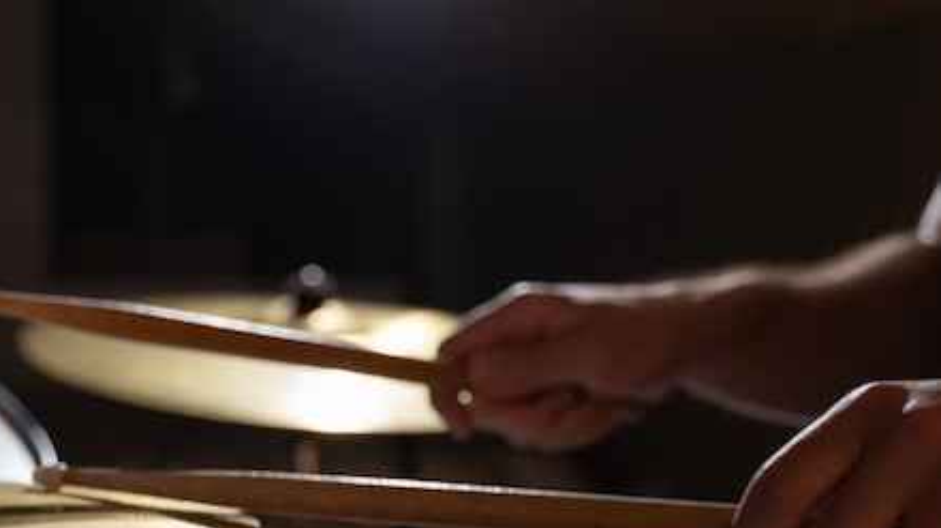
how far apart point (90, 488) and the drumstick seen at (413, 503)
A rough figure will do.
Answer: 16 cm
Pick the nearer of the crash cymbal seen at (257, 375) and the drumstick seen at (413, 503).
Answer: The drumstick
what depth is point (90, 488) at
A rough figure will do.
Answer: 108 cm
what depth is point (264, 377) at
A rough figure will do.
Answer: 179 cm
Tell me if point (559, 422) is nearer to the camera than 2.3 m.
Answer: Yep
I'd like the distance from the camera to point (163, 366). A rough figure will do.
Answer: 184 cm
